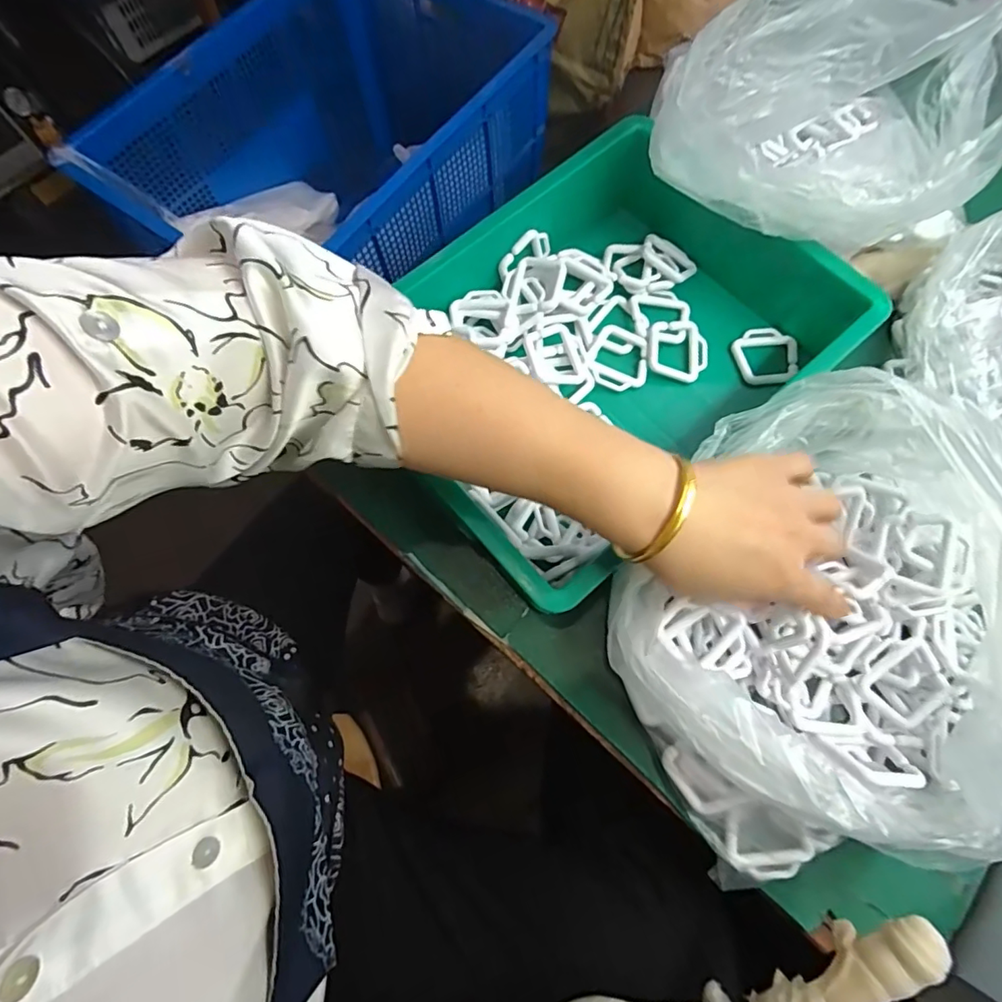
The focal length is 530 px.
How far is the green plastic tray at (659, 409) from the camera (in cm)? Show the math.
Edge pixels: (486, 551), (819, 246)
Real size ≈ 36.5 cm
Size in pixels = √((819 - 486)² + (551 - 246)²) = 452 px
Distance from the camera = focal length × real size / size in pixels = 530 × 36.5 / 452 = 42.8 cm
